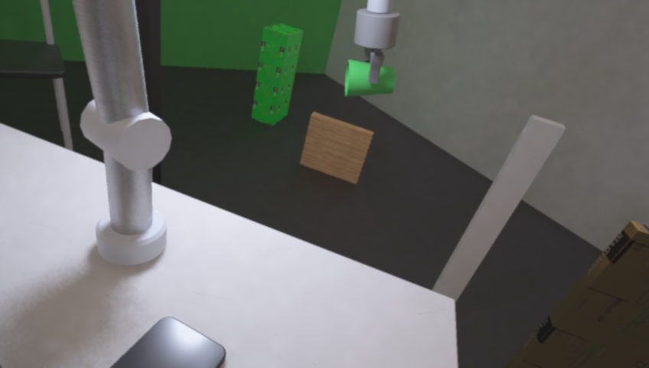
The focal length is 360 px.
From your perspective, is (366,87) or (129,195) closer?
(129,195)

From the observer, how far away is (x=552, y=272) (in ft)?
6.282

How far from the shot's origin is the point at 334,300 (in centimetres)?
43.6

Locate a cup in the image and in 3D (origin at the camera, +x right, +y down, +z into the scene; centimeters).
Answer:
(362, 80), at (7.8, -21.4, 73.9)

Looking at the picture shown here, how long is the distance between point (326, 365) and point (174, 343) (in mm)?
150

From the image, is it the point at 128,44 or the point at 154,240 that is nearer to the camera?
the point at 128,44

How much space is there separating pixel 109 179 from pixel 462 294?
5.183 ft

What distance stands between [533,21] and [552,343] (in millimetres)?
2108

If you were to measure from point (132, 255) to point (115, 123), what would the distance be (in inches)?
6.08

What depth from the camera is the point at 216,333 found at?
0.364m

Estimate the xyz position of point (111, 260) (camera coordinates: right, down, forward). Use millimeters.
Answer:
(-238, 85, 399)

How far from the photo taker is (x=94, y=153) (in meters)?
1.842

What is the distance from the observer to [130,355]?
0.319 meters

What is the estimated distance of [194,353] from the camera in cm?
33.4

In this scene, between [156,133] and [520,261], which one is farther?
[520,261]

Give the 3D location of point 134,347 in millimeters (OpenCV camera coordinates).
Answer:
(-173, 149, 325)

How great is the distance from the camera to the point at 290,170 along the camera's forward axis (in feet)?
7.095

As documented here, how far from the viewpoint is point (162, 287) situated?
395 mm
